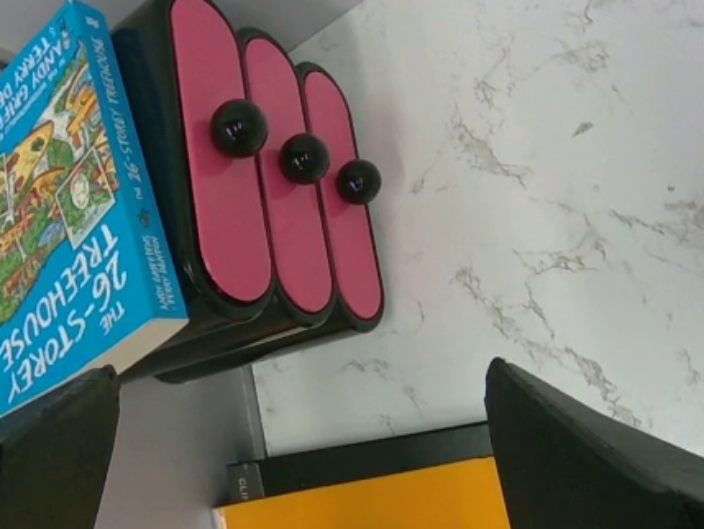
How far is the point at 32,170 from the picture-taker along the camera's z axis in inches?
13.58

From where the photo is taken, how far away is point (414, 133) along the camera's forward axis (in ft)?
1.508

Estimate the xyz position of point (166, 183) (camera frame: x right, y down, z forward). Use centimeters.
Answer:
(-9.2, -4.0, 31.7)

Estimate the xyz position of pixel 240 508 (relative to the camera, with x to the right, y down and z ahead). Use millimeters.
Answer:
(-85, 185, 475)

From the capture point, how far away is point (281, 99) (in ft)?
1.348

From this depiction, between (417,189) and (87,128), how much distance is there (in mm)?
222

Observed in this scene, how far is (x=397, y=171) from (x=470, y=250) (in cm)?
8.1

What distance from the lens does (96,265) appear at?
0.990 feet

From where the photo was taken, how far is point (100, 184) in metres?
0.307

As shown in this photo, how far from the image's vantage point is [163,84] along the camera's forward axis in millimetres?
336

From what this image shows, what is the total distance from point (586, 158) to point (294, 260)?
0.597 feet

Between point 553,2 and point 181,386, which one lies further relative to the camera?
point 181,386

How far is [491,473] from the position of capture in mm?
383

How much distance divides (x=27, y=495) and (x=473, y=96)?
39.5 cm

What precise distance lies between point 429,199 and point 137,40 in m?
0.210

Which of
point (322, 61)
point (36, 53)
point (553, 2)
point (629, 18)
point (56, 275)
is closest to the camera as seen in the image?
point (56, 275)

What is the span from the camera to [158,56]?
342mm

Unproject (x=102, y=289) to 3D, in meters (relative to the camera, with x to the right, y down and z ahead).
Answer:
(-0.118, 0.012, 0.296)

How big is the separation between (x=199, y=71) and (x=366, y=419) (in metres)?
0.252

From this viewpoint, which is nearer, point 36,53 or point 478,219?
point 36,53

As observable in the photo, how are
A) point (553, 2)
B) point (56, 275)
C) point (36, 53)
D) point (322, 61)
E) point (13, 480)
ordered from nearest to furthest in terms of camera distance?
point (13, 480), point (56, 275), point (36, 53), point (553, 2), point (322, 61)

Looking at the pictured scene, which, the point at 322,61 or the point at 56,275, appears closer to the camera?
the point at 56,275

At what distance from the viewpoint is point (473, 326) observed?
41.5 cm
